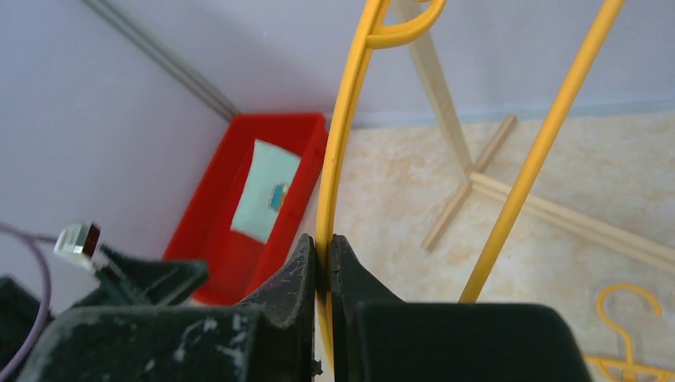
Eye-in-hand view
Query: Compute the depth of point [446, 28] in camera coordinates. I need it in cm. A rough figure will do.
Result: 51 centimetres
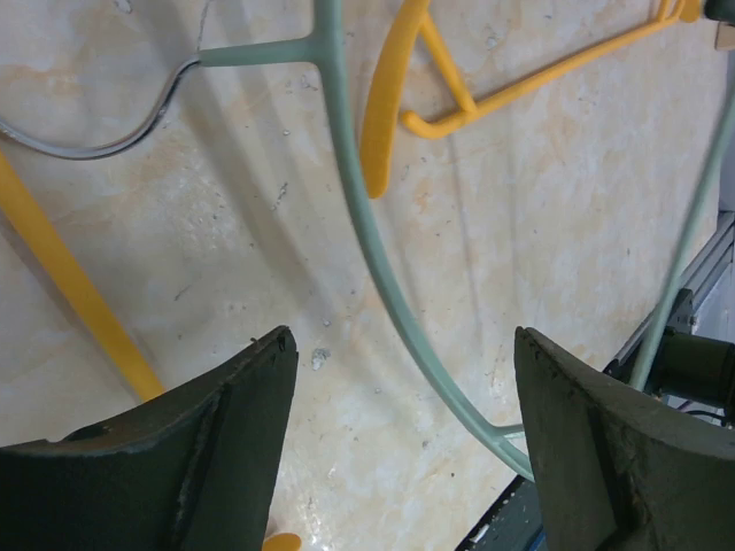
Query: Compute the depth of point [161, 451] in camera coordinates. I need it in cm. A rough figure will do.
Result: 7 centimetres
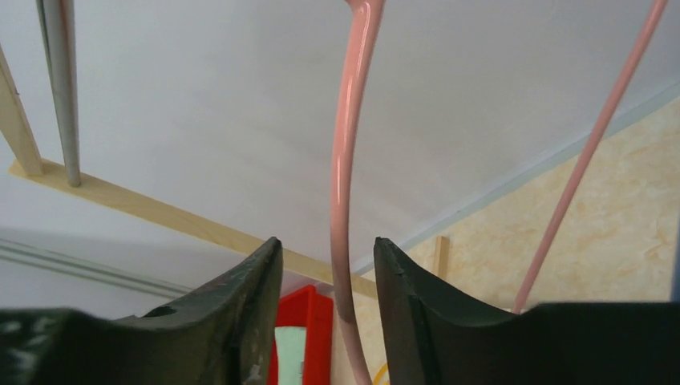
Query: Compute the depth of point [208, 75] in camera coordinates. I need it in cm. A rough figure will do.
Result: 46 centimetres
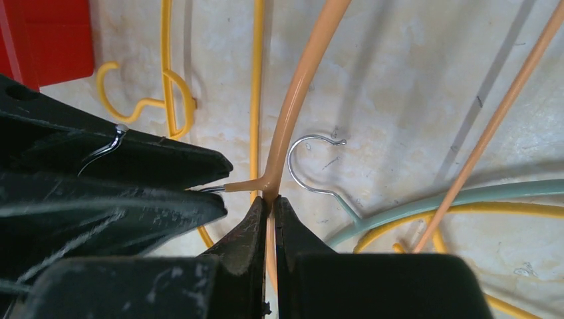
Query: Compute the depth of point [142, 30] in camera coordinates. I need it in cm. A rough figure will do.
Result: 27 centimetres
